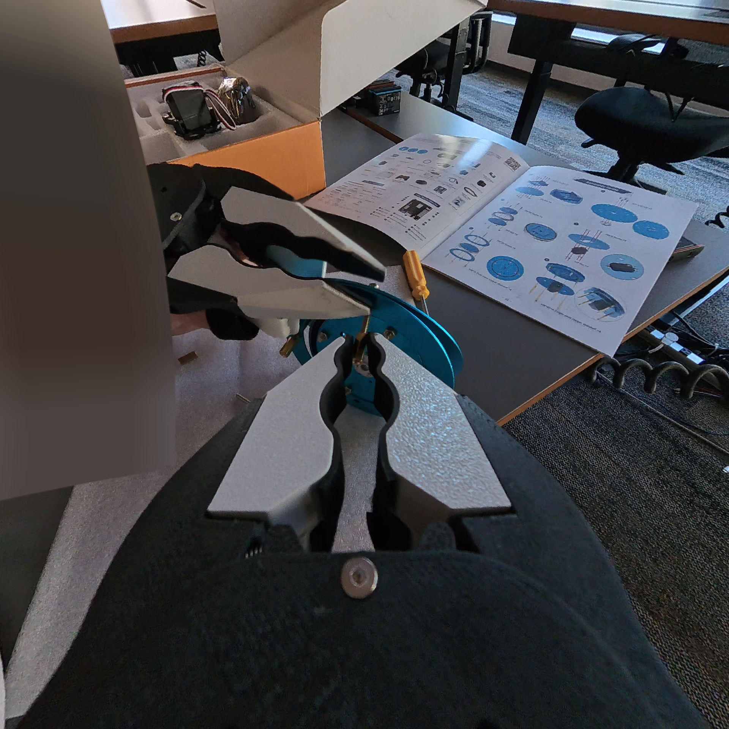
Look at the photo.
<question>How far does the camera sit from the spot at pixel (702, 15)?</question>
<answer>76.0 centimetres</answer>
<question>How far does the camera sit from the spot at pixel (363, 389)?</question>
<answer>22.3 centimetres</answer>
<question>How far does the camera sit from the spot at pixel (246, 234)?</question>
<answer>17.0 centimetres</answer>
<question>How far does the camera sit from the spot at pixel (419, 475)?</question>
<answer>7.1 centimetres</answer>
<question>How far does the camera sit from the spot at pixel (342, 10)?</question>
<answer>32.8 centimetres</answer>
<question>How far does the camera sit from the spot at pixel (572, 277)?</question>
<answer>32.7 centimetres</answer>
